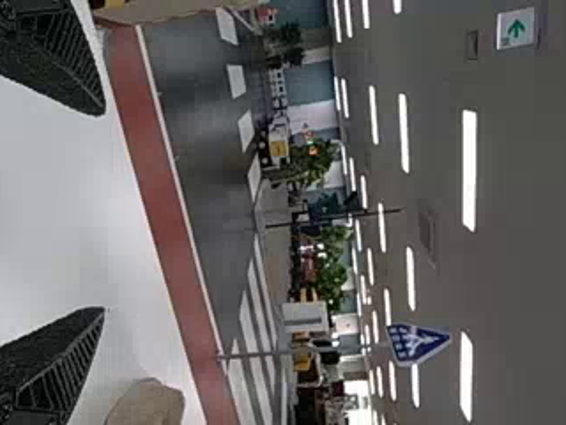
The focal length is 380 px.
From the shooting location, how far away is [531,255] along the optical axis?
3.176 metres

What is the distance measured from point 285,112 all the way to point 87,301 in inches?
518.23

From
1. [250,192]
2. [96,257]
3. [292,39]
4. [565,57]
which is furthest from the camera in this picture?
[292,39]

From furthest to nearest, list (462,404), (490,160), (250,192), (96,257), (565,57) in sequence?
1. (250,192)
2. (462,404)
3. (490,160)
4. (565,57)
5. (96,257)

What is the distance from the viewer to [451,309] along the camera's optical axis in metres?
5.244

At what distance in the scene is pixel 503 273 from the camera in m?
3.678

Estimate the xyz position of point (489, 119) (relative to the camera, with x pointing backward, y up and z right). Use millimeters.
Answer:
(-3542, 833, 1838)

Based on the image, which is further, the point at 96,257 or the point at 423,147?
the point at 423,147

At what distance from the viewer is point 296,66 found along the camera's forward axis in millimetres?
12793

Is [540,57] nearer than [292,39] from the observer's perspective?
Yes

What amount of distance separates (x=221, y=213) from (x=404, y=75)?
3.621 metres

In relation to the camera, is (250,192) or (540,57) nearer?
(540,57)

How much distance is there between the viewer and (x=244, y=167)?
6.656 metres

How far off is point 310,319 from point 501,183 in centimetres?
503.3

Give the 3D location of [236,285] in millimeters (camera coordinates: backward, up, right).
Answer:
(-4666, -898, -581)

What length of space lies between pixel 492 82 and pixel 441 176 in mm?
1730

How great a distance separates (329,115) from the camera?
12.974m

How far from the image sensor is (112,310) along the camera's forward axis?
16.11 inches

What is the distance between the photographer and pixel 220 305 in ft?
12.622

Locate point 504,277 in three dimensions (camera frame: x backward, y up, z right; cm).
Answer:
(-366.3, -59.6, 203.9)

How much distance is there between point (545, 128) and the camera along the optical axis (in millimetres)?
2766

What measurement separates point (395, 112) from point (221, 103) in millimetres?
3085

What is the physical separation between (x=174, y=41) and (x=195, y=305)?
8.039 ft
